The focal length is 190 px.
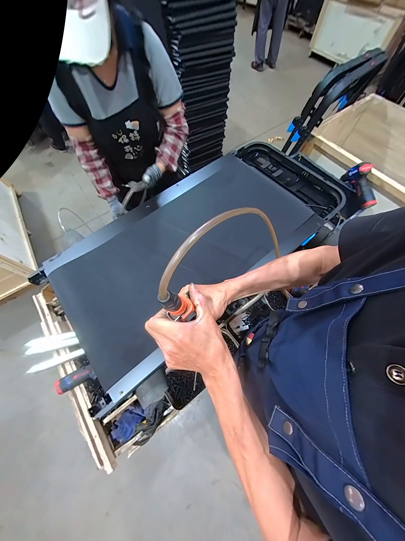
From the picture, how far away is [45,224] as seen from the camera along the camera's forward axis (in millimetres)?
1834

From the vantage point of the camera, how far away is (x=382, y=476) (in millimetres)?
151

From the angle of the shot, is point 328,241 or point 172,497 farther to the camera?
point 172,497

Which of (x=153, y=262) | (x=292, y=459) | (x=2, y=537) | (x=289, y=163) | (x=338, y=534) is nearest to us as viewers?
(x=338, y=534)

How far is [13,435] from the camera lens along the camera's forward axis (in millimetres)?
1120

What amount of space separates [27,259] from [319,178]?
6.730ft

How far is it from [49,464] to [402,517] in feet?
5.349

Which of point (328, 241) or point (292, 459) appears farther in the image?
point (328, 241)

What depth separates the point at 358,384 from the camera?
182 millimetres

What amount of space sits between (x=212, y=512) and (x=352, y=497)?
1.362 m

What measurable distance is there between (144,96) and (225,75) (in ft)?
2.962

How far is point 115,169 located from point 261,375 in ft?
3.251

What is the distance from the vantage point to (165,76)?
0.637 meters

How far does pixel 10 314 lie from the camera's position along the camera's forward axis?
131.1cm

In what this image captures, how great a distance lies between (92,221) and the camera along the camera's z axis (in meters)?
1.833

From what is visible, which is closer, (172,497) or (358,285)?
(358,285)

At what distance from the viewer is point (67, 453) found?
3.525ft

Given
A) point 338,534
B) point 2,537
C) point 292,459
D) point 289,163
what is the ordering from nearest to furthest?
point 338,534 → point 292,459 → point 289,163 → point 2,537

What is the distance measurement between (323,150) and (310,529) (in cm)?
132.1

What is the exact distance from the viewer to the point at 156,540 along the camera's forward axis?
92.9cm

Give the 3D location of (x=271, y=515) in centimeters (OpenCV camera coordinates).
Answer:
(8.5, 30.4, 23.0)

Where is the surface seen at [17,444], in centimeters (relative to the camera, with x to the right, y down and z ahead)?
(-110.0, 103.2, 110.0)

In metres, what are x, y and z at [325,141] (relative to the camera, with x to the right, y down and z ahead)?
(0.630, -0.662, 0.951)
